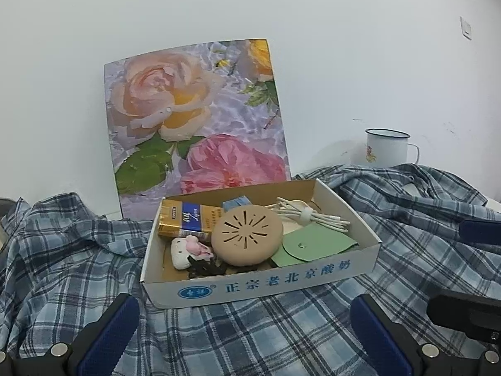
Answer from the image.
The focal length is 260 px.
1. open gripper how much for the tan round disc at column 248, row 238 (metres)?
0.080 metres
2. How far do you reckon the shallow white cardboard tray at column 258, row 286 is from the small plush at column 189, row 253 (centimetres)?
8.9 centimetres
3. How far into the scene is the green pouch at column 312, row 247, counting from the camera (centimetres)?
27.1 centimetres
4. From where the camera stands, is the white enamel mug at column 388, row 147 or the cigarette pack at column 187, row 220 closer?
the cigarette pack
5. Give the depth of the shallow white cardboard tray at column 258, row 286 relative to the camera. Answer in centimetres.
23.1 centimetres
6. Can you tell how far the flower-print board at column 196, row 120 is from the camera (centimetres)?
38.9 centimetres
